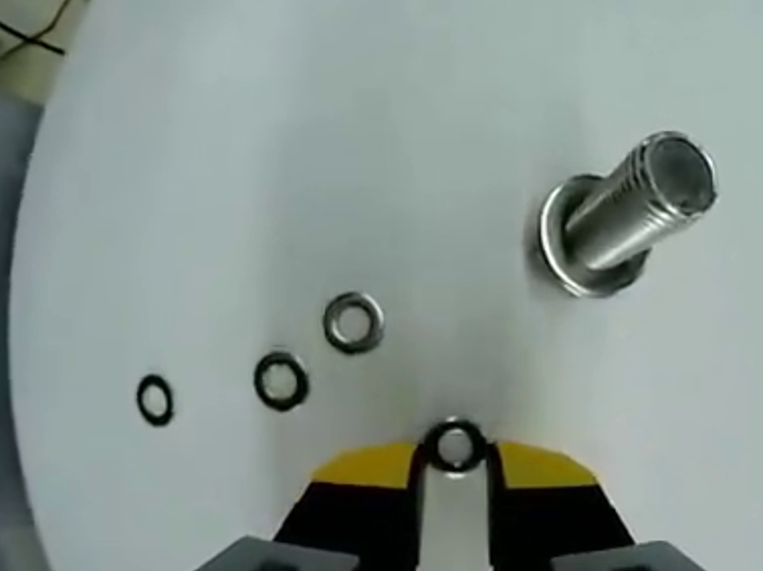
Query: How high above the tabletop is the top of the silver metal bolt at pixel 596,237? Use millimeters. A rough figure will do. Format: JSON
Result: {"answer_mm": 66}
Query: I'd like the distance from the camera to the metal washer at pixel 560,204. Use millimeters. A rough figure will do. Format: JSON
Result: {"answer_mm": 120}
